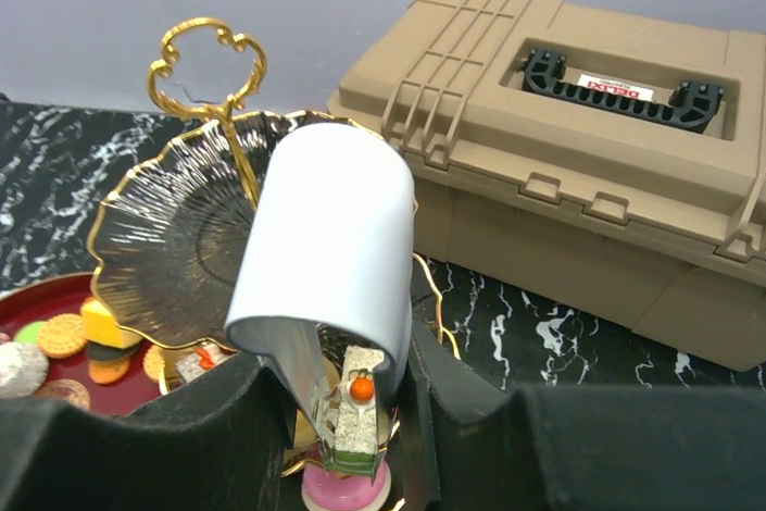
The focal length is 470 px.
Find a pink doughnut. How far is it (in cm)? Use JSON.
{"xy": [346, 491], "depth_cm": 34.5}
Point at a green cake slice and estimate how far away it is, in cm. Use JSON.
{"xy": [353, 430], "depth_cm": 11.0}
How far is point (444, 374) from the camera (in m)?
0.09
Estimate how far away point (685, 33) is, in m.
0.41
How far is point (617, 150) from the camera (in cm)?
32.7
